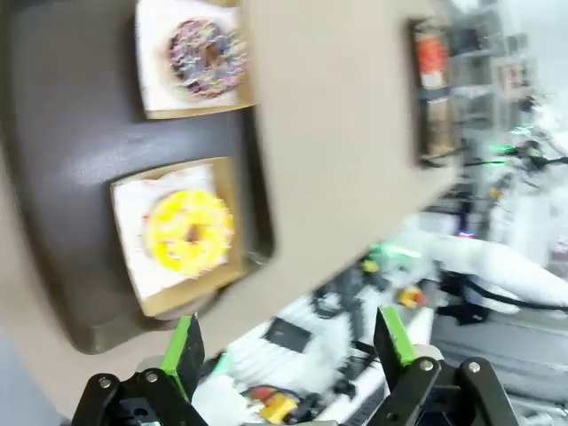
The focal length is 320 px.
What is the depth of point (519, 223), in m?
1.96
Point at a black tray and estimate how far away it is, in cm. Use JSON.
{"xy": [77, 132], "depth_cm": 26.2}
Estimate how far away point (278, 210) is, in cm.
45.9
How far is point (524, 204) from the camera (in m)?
1.94
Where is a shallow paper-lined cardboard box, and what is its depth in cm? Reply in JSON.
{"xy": [176, 296], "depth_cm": 34.2}
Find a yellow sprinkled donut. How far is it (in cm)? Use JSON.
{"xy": [190, 228], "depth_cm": 33.4}
